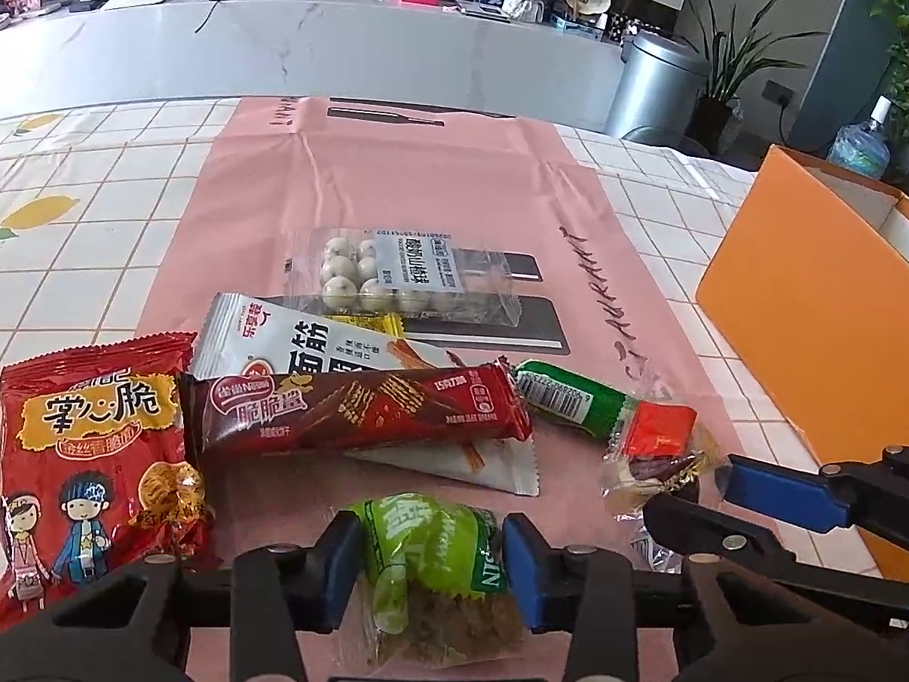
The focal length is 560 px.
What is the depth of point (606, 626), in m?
0.074
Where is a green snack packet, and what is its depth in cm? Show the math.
Location: (558, 393)
Edge pixels: (555, 418), (575, 373)
Size in pixels = sqrt((575 - 555)^2 + (418 - 373)^2) = 49 px
Actual size ≈ 2.0 cm
Distance from the camera = focal length * actual size / size in pixels = 560 * 2.0 / 49 = 22.9 cm
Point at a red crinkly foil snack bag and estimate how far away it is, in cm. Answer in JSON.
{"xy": [97, 481], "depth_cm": 15.3}
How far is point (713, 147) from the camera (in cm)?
173.3
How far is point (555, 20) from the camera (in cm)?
146.5
